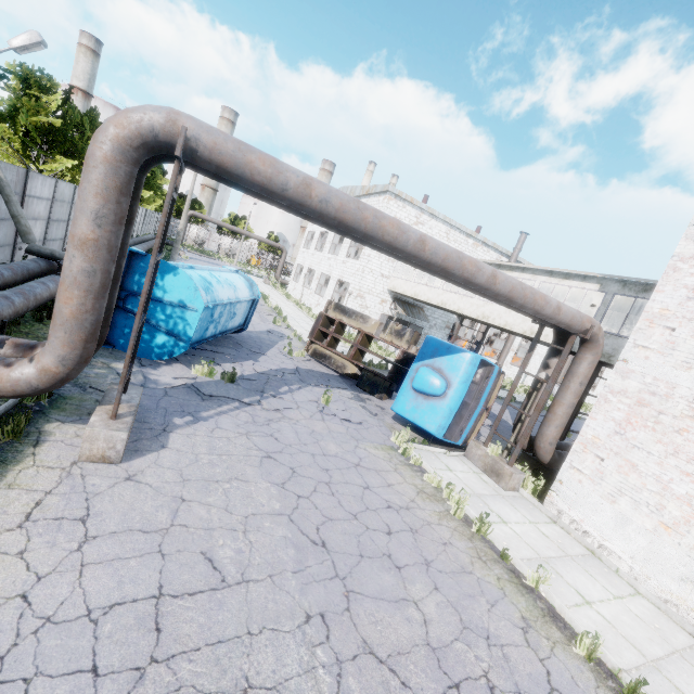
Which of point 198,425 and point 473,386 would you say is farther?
point 473,386

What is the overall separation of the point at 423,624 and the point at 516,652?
1.42m

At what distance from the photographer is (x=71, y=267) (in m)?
4.71

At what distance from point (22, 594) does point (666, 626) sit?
33.7 ft

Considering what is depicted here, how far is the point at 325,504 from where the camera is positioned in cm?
648

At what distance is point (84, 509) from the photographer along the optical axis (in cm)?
461

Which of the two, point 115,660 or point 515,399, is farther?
point 515,399

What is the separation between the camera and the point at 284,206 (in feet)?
20.9

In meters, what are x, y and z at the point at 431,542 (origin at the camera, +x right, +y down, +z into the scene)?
(1.58, 3.67, 6.51)

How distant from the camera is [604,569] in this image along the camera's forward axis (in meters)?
7.77

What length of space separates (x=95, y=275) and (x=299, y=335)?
1588cm

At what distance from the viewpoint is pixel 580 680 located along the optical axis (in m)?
4.80

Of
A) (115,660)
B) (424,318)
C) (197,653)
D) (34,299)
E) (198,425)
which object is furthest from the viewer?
(424,318)

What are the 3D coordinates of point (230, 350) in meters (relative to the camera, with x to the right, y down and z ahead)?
(-4.43, 0.14, 13.19)

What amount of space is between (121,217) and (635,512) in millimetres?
11622

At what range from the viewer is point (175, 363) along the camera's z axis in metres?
10.0

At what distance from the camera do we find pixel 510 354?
35188 millimetres

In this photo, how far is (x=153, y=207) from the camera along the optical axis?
69.2 m

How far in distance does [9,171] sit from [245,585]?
50.3 feet

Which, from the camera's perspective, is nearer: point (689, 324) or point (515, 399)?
point (689, 324)

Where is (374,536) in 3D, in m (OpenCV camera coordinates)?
(0.49, 3.34, 6.13)

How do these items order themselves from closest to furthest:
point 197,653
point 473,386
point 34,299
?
point 197,653 < point 34,299 < point 473,386

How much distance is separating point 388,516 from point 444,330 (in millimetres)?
25898
